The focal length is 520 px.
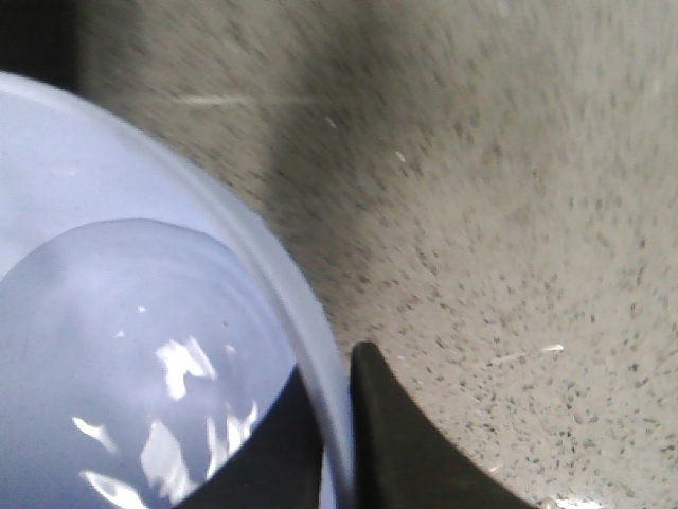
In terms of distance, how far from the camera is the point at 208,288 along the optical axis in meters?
0.15

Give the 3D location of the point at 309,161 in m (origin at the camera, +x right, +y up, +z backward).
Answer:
(-0.014, 0.035, -0.220)

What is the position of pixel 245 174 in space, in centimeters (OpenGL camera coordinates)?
(-4.2, 3.0, -22.5)

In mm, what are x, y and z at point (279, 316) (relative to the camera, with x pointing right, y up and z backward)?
(-14, -16, -116)

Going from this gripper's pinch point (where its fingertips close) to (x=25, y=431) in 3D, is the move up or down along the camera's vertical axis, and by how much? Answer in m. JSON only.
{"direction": "down", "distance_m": 0.022}

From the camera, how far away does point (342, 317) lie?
21.7cm

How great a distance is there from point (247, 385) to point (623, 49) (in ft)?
0.59

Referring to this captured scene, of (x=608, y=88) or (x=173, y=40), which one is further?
(x=173, y=40)

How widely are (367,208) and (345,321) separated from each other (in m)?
0.05

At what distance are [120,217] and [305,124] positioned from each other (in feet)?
0.32

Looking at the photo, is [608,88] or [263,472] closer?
[263,472]

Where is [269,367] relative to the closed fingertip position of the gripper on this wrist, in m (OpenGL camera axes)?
(-0.022, -0.004, -0.032)

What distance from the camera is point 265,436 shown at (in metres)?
0.08

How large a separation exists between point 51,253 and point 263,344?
67 millimetres

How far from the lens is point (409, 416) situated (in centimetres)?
8.4

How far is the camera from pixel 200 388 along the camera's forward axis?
0.15 metres

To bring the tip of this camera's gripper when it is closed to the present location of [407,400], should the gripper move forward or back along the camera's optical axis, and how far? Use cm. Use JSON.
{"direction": "back", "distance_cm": 2.8}

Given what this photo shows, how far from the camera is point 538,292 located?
0.20 metres

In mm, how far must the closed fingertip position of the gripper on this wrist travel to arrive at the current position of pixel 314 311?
18

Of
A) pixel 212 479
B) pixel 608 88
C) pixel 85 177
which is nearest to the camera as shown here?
pixel 212 479

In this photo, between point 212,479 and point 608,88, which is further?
point 608,88

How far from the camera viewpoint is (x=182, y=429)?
0.15 meters

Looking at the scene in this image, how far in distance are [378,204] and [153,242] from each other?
9.6 cm

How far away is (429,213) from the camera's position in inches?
8.30

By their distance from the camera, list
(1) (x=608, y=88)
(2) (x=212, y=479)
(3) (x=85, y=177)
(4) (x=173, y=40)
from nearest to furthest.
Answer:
(2) (x=212, y=479), (3) (x=85, y=177), (1) (x=608, y=88), (4) (x=173, y=40)

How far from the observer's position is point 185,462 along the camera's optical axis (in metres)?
0.15
